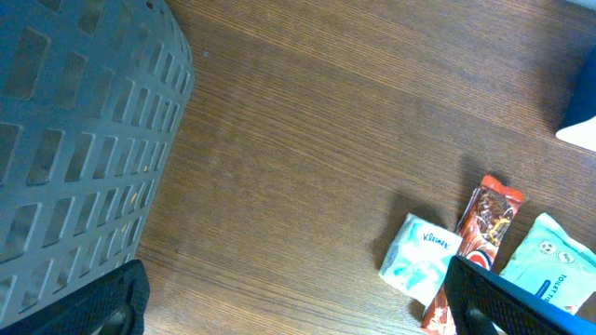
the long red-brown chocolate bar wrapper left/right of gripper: right
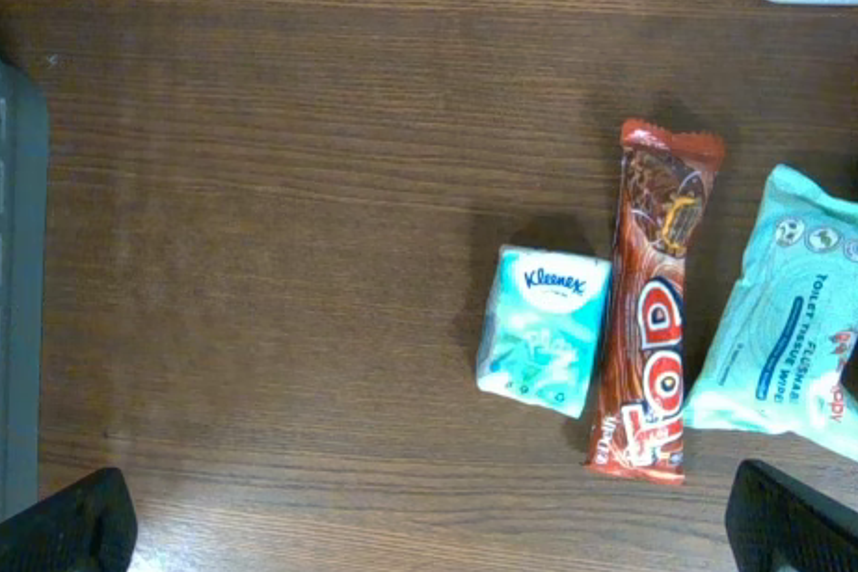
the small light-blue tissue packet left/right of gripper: right
